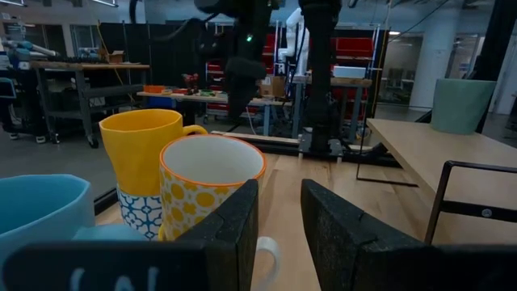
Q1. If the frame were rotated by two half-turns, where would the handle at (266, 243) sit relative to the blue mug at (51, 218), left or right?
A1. Right

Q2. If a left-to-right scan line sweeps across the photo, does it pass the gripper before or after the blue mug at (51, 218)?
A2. After

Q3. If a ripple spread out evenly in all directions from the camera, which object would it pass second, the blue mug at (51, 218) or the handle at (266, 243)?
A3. The handle

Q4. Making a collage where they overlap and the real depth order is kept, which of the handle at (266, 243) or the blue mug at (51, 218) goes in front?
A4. The blue mug

